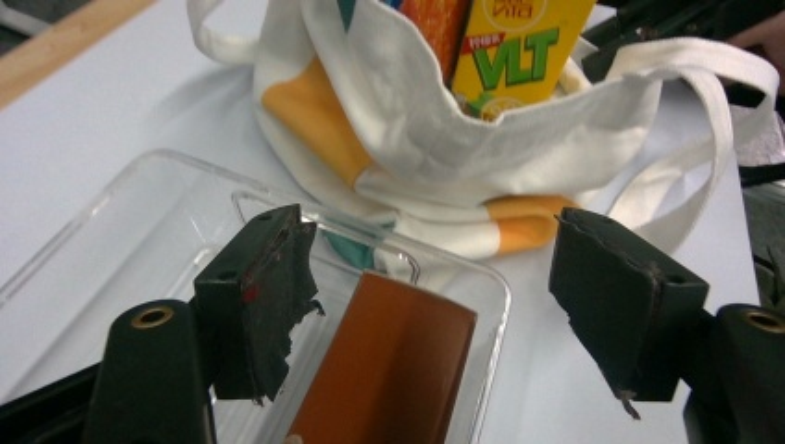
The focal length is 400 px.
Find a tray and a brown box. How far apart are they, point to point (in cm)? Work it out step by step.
Tray: at (119, 230), depth ≈ 23.0 cm
Brown box: at (389, 370), depth ≈ 14.1 cm
Offset across the image ≈ 16.3 cm
Depth offset = 23.0 − 14.1 = 8.9 cm
Straight-line distance = √(offset across the image² + depth offset²) = √(16.3² + 8.9²) = 18.6 cm
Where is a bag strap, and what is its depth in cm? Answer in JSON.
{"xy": [713, 121], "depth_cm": 15.6}
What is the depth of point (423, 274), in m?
0.210
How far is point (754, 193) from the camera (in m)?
1.206
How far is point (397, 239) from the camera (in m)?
0.199
